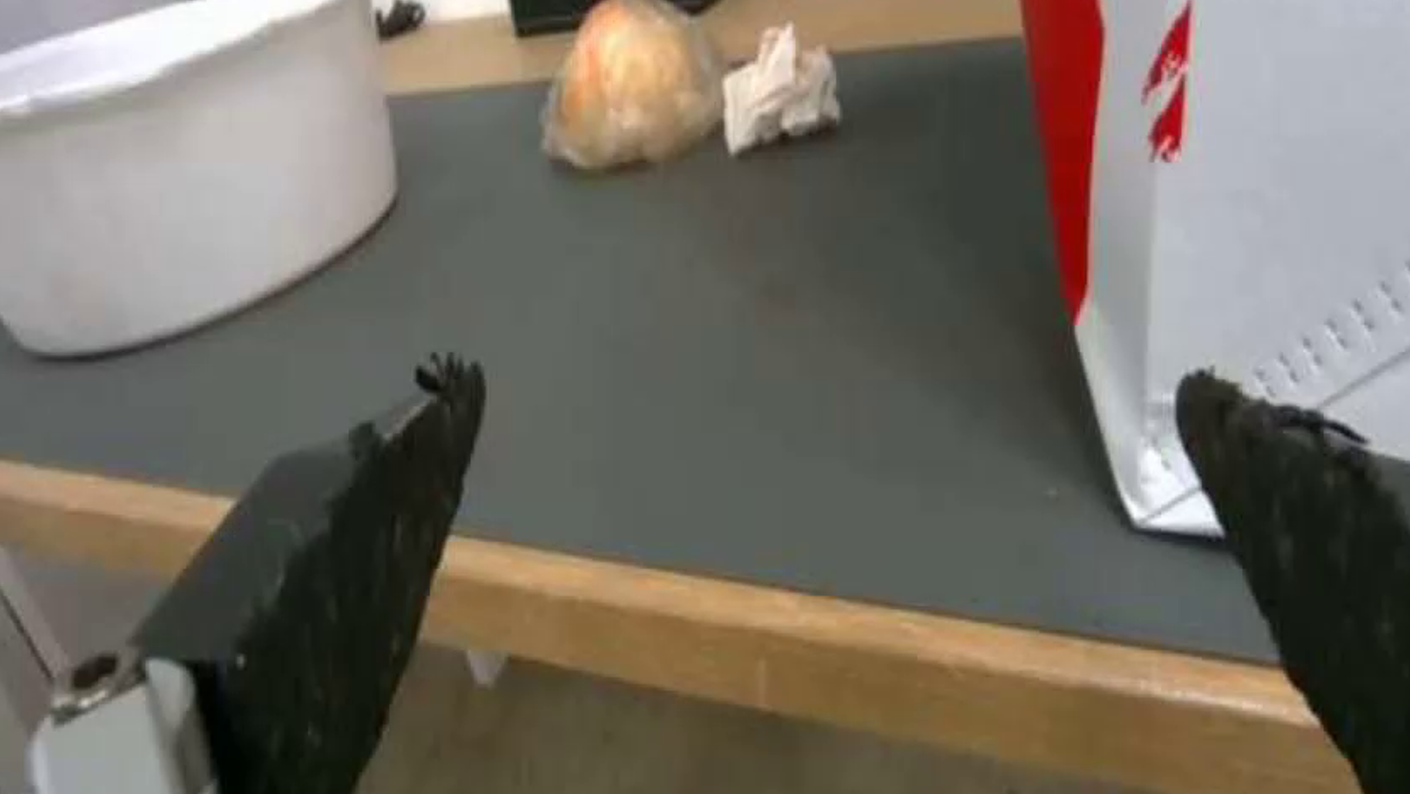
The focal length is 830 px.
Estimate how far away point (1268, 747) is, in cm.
17.0
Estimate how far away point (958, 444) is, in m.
0.243
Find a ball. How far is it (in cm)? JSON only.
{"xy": [632, 78], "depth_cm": 42.7}
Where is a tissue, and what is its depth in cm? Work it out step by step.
Position in the image: (779, 88)
Opposite edges: (725, 100), (834, 67)
Span in the image = √((834 − 725)² + (100 − 67)²) = 114 px
Real span ≈ 5.9 cm
Distance = focal length × real span / span in the image = 830 × 5.9 / 114 = 43.0 cm
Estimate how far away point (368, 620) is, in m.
0.090
